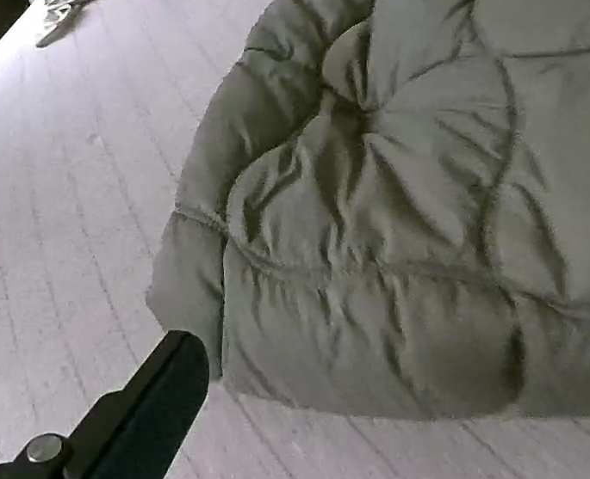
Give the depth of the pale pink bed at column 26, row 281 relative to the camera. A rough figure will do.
309 millimeters
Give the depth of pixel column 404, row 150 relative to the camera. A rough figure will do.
181 millimeters
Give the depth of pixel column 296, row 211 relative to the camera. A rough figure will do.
176 millimeters
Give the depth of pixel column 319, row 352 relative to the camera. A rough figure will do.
165 millimeters
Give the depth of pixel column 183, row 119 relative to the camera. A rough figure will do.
366 millimeters
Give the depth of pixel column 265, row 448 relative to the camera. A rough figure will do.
217 millimeters
